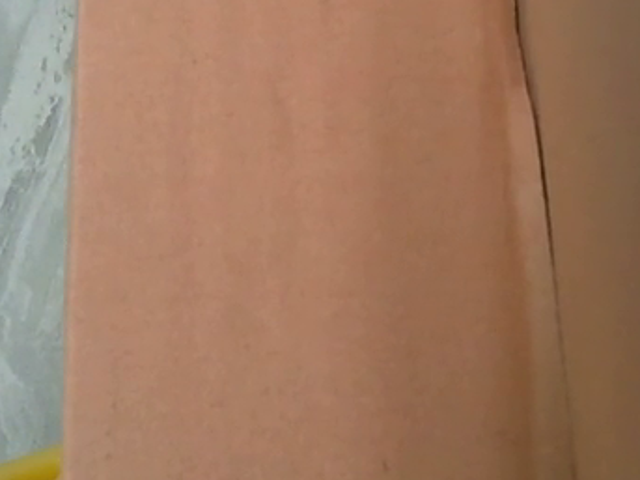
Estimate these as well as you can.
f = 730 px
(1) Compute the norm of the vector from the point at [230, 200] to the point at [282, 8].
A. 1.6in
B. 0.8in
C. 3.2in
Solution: B
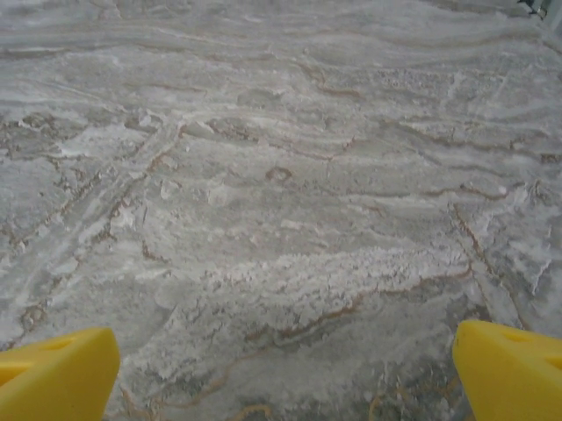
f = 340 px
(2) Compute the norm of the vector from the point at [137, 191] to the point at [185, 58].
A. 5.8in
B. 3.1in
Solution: A
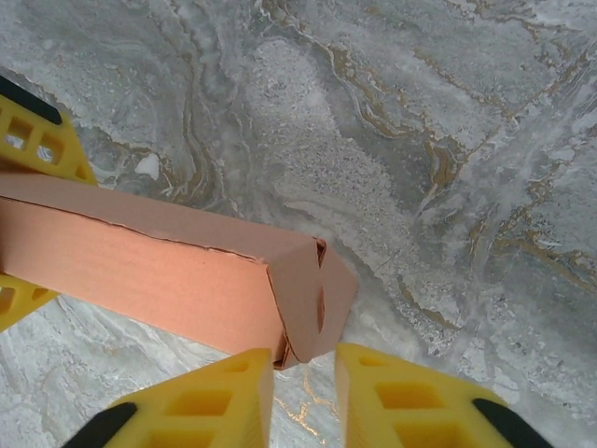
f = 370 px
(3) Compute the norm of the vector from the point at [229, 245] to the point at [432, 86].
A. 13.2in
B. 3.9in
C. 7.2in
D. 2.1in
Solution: C
